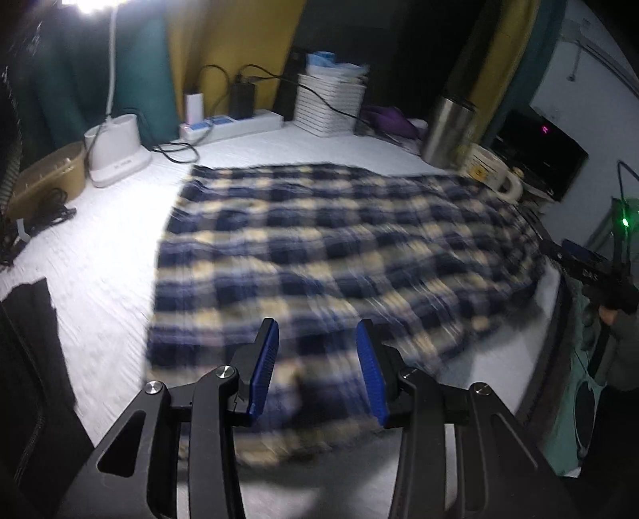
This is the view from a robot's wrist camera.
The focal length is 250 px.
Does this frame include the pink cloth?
no
Where in the image do you see the power strip, and how far from the camera (in centimetres)? Not visible? Then just say "missing".
(236,123), 36 cm
Find a white slatted basket. Give the pixel, then the depth in centimetres. Not visible? Then just say "missing".
(313,111), 40 cm
Could you estimate how far the white textured bench at (120,255) is from the camera? Not visible? Then just say "missing".
17 cm
